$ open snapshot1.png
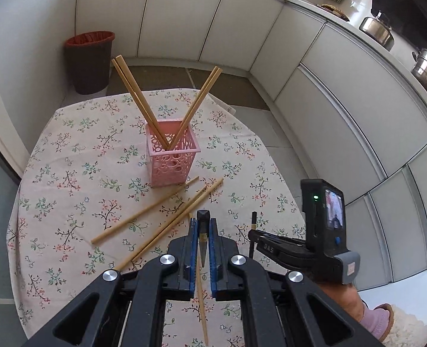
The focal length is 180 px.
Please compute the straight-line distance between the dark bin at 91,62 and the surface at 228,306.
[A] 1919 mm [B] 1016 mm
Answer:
[B] 1016 mm
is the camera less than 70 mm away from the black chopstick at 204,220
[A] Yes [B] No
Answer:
[B] No
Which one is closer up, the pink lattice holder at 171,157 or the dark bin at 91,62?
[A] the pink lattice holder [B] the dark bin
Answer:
[A] the pink lattice holder
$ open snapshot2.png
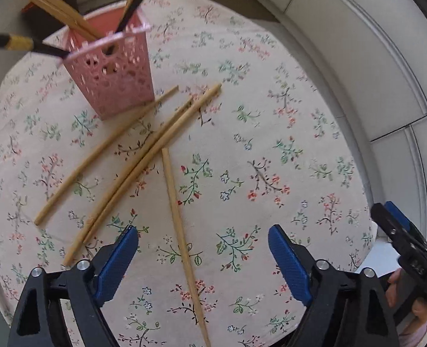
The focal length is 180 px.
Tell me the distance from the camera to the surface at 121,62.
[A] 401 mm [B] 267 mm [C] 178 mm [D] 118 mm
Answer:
[D] 118 mm
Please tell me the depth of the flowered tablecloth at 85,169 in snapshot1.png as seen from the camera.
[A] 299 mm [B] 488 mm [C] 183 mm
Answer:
[A] 299 mm
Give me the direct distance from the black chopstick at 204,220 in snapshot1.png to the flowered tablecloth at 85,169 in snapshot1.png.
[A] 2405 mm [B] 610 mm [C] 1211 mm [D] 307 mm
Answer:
[D] 307 mm
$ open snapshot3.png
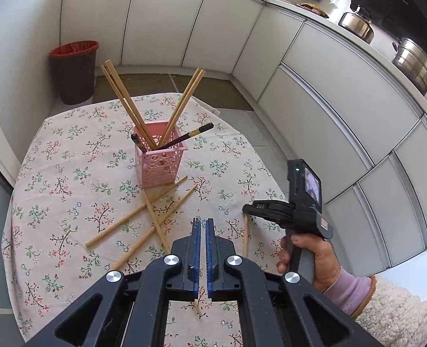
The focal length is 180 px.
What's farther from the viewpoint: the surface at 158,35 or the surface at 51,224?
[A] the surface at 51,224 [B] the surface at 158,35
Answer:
[B] the surface at 158,35
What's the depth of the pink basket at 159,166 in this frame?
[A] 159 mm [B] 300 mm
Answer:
[B] 300 mm
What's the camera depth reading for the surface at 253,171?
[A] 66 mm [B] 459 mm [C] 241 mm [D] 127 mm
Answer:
[B] 459 mm
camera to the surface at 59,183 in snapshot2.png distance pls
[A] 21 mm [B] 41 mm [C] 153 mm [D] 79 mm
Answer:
[C] 153 mm
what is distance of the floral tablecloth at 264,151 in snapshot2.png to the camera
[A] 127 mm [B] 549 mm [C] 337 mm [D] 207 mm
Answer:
[D] 207 mm
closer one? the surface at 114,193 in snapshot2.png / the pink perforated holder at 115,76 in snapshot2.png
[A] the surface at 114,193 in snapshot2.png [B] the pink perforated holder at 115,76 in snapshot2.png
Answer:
[B] the pink perforated holder at 115,76 in snapshot2.png
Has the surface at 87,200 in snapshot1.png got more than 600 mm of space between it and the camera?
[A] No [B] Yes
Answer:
[A] No
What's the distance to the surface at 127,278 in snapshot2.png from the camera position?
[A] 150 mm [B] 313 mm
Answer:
[A] 150 mm
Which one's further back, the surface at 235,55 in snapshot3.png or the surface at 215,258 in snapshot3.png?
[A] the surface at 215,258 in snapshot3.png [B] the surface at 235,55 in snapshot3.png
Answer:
[B] the surface at 235,55 in snapshot3.png
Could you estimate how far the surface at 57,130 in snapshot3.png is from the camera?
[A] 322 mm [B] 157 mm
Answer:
[A] 322 mm
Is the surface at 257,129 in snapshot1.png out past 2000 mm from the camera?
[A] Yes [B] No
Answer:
[B] No
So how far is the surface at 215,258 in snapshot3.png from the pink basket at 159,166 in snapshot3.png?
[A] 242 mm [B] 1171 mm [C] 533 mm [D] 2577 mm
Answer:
[A] 242 mm
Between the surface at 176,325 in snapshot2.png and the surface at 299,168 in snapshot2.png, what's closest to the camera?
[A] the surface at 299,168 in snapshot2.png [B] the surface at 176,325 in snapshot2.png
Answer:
[B] the surface at 176,325 in snapshot2.png
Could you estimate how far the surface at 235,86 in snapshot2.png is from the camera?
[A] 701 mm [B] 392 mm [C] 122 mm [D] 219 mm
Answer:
[D] 219 mm
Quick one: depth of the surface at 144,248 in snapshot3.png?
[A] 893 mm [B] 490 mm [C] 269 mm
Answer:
[C] 269 mm
